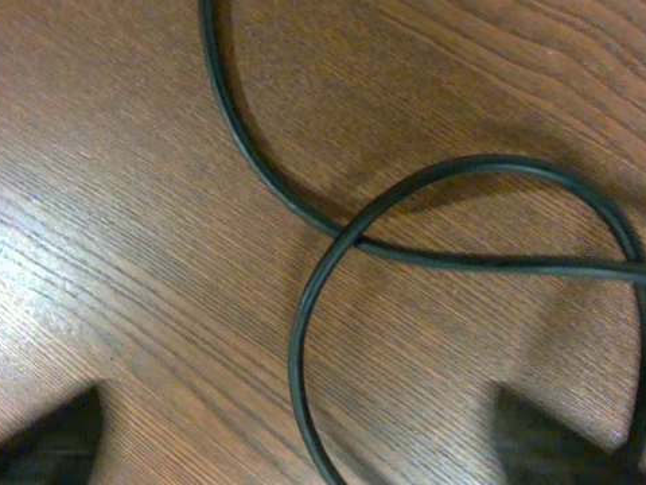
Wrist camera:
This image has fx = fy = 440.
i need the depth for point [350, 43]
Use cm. Maybe 15.4 centimeters.
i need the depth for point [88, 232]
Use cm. Maybe 17.8 centimeters.
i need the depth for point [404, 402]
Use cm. Maybe 16.0 centimeters.
